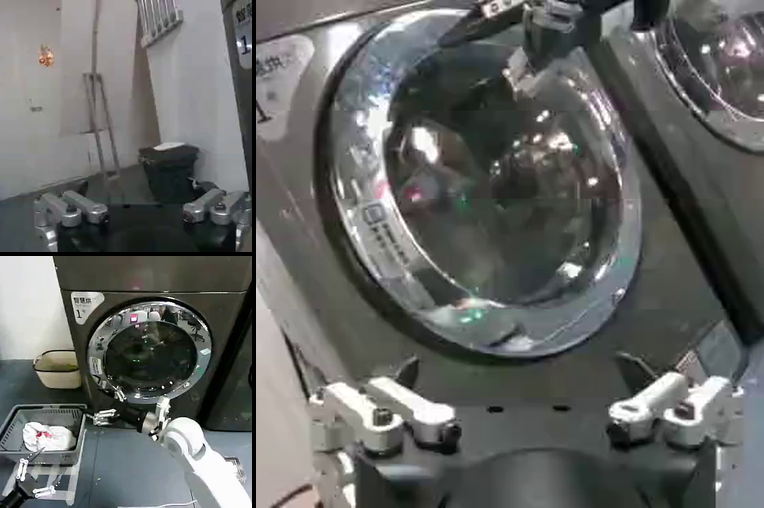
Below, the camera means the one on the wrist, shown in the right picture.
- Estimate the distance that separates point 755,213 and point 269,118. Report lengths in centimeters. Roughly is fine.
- About 91 cm
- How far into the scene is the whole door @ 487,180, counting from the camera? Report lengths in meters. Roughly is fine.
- About 0.74 m
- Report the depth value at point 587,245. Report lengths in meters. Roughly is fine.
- About 0.77 m
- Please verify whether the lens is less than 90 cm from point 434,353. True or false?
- True
